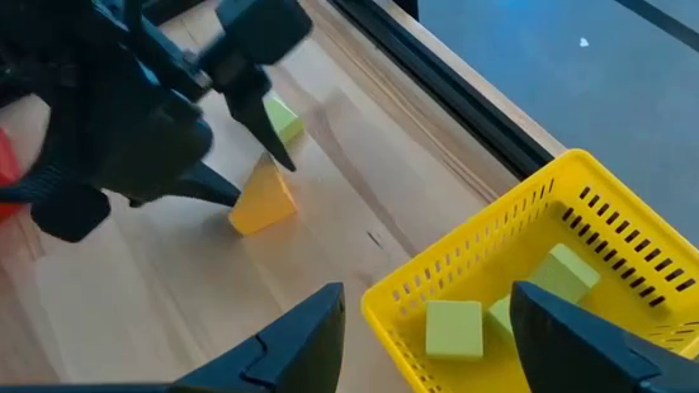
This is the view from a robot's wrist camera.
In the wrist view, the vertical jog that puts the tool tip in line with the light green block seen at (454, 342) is eight centimetres down.
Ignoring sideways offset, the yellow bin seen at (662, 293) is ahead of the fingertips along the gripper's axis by eleven centimetres.
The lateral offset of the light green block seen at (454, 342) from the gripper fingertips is two centimetres right.
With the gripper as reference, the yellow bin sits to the right.
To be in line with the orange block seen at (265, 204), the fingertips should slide ten centimetres left.
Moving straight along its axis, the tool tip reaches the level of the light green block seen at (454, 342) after nine centimetres.
